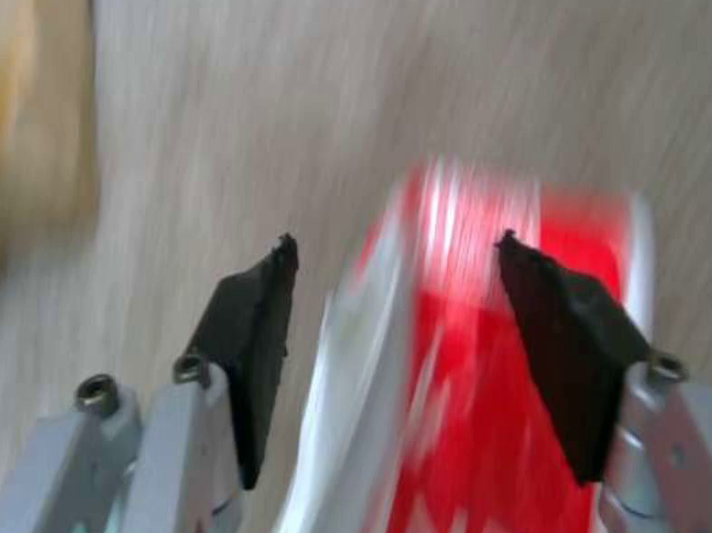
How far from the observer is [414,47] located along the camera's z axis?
0.17 meters

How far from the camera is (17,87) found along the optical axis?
174 mm

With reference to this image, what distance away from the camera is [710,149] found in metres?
0.13

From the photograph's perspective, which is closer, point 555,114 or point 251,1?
point 555,114

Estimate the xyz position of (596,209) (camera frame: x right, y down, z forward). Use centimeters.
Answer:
(7.9, -1.4, 14.2)

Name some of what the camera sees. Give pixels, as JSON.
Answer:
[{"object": "wrapper", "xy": [471, 384]}]

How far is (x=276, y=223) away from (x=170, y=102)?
0.07 m

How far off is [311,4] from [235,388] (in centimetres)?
14.3

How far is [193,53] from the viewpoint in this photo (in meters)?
0.19

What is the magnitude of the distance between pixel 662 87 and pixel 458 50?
0.07 metres

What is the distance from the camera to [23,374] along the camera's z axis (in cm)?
17.8

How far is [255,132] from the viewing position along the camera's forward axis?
0.580 feet

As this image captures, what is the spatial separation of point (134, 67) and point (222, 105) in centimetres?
5.1

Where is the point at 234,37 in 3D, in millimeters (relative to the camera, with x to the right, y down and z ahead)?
(-53, -74, 190)

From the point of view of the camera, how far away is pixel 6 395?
7.00 inches

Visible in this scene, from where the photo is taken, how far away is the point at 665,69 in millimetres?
143

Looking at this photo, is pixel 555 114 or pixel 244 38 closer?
pixel 555 114
